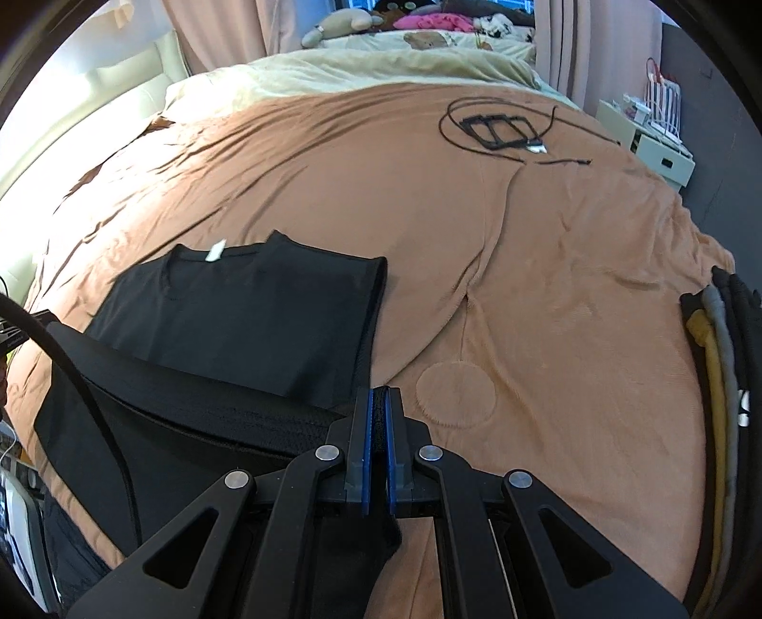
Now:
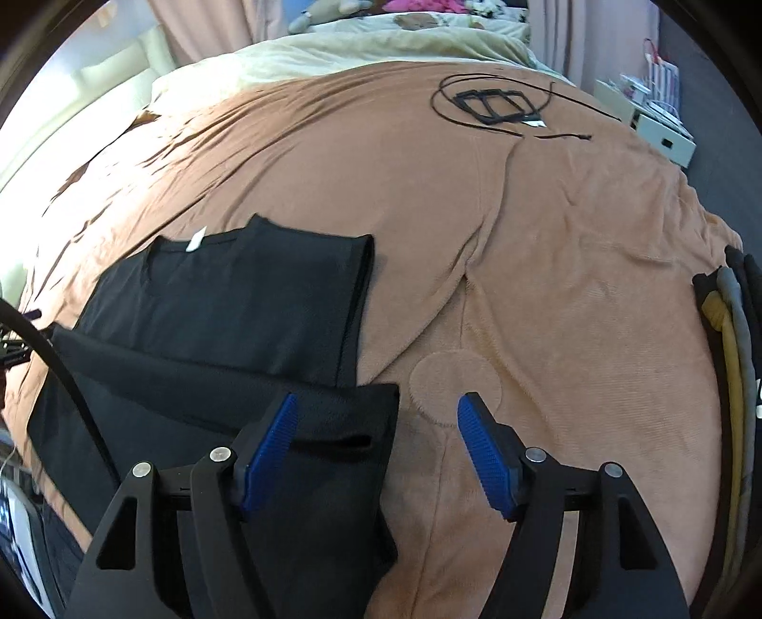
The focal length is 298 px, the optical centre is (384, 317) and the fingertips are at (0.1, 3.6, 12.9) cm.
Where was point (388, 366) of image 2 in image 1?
[399, 372]
